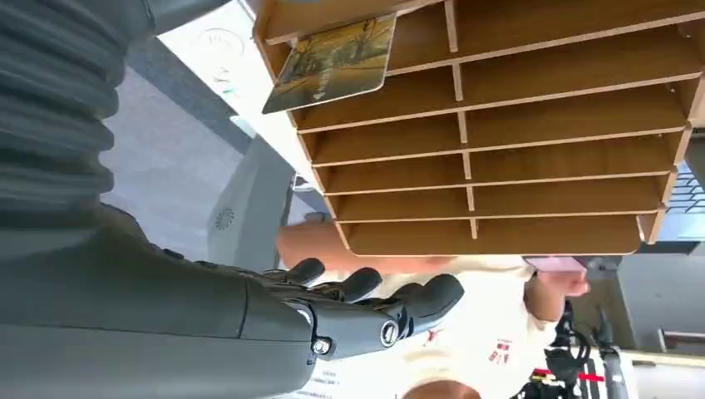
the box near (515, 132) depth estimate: 195 millimetres.
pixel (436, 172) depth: 230 millimetres.
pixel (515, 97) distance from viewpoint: 178 millimetres.
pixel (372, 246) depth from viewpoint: 279 millimetres.
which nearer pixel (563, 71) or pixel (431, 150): Pixel (563, 71).
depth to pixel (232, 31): 237 millimetres.
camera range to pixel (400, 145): 220 millimetres.
